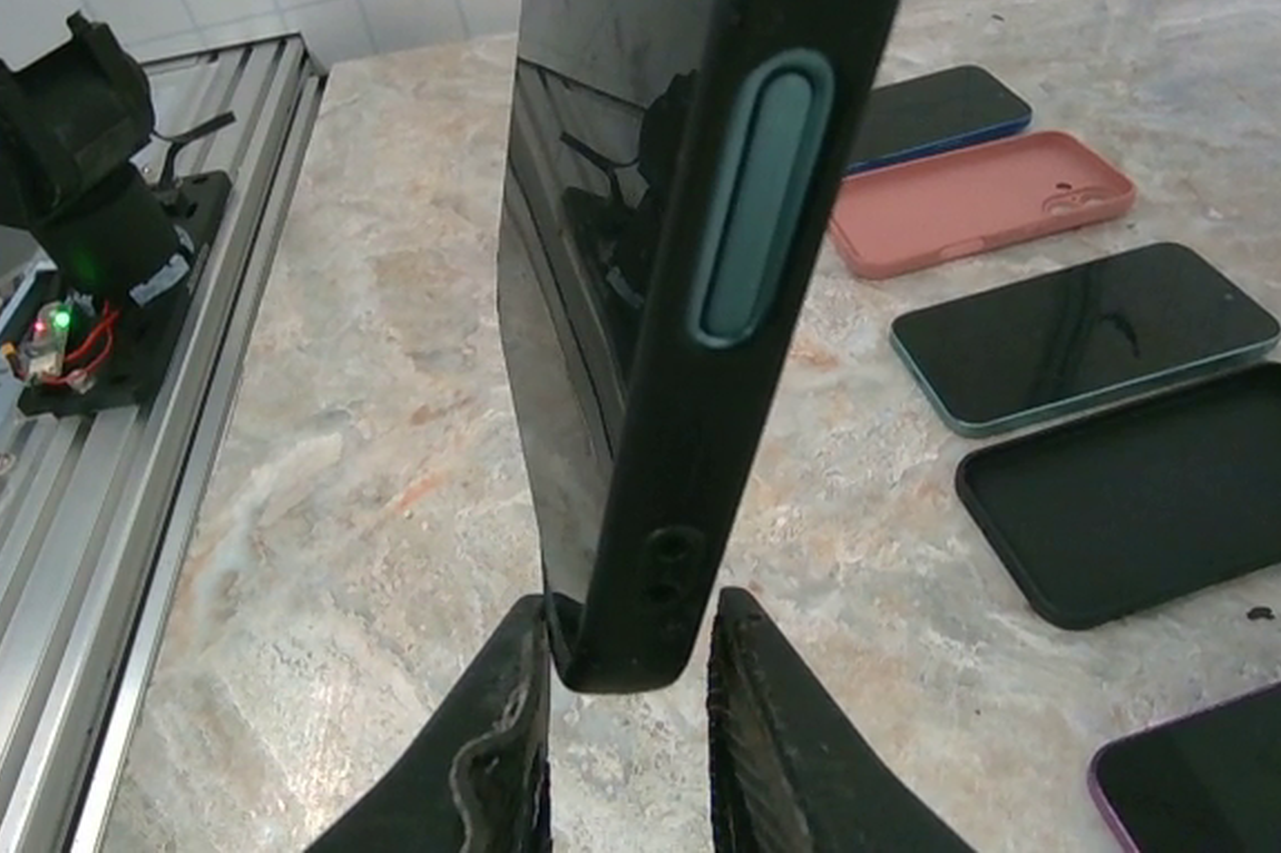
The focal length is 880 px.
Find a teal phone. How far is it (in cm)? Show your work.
Position in the image: (1086, 335)
Opposite edges: (918, 384), (1244, 292)
Size in the image = √((1244 - 918)² + (384 - 292)²) = 339 px
Actual size ≈ 15.0 cm
Depth = focal length · actual size / size in the image = 880 · 15.0 / 339 = 38.9 cm
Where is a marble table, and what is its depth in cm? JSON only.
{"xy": [386, 450], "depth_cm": 38.6}
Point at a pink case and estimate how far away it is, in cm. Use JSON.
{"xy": [983, 201], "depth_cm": 44.6}
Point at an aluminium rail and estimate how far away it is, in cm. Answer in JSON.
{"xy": [94, 450], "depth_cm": 41.3}
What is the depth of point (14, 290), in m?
0.522
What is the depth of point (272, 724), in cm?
30.1
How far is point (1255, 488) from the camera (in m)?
0.313
